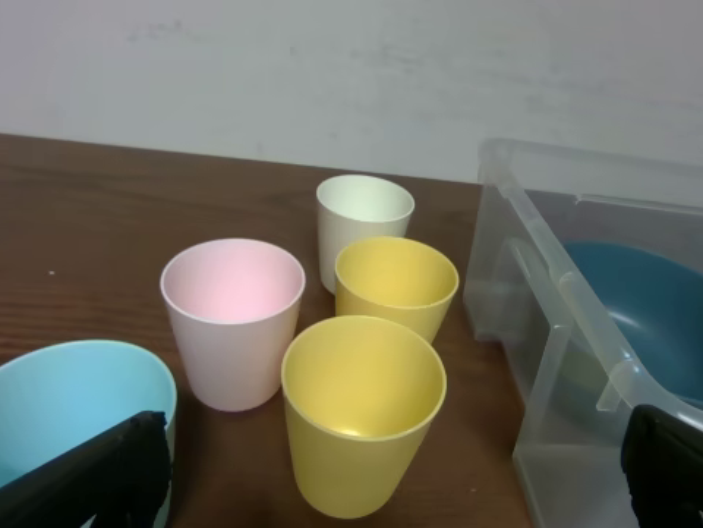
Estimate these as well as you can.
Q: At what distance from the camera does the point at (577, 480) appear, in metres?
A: approximately 0.200 m
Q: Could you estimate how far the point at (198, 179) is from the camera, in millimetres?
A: approximately 534 mm
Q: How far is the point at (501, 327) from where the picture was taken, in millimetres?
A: approximately 337 mm
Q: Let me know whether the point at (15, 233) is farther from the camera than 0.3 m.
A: yep
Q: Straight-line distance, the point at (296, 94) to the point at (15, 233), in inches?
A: approximately 12.1 in
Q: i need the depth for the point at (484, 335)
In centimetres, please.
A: approximately 36.5 cm
